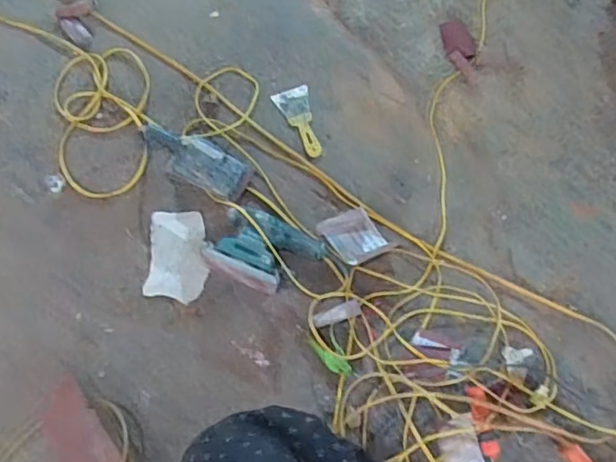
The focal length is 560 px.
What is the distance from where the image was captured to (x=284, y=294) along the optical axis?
126.3cm

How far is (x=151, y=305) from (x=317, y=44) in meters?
0.789

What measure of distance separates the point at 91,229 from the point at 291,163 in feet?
1.669

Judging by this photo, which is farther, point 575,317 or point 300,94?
point 300,94

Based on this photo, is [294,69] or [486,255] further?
[294,69]

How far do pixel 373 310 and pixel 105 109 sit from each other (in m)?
0.843

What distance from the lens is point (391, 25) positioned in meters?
1.485

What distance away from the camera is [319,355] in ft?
4.055

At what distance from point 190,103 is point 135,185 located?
0.253 metres

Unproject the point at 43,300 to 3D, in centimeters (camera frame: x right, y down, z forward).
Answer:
(-61.5, 16.1, 129.7)

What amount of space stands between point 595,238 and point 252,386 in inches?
33.98

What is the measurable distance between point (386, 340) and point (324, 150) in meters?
0.491

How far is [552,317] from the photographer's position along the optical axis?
125.8cm

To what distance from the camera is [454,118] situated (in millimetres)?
1406

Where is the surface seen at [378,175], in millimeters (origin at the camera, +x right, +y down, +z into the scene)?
(172, -135, 1364)

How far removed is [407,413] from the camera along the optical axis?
117.3cm

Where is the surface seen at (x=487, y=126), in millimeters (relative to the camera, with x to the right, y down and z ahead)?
(447, -261, 1397)

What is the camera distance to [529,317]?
126.0 cm

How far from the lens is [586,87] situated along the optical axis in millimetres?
1418

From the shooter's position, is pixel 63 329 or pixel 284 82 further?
pixel 284 82

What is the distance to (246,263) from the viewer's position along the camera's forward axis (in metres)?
1.220
